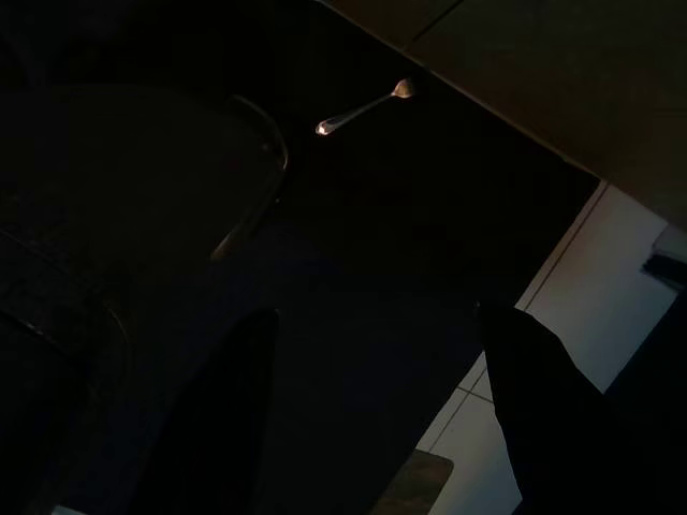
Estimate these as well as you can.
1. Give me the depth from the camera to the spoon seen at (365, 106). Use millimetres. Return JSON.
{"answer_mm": 585}
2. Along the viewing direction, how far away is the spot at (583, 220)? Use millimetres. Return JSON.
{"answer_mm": 719}
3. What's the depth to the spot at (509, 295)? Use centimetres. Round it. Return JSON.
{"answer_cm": 72}
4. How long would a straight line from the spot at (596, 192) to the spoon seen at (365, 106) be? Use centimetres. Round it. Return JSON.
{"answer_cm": 42}
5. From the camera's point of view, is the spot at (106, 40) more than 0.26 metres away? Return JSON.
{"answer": true}
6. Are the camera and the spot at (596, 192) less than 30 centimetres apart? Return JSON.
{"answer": false}
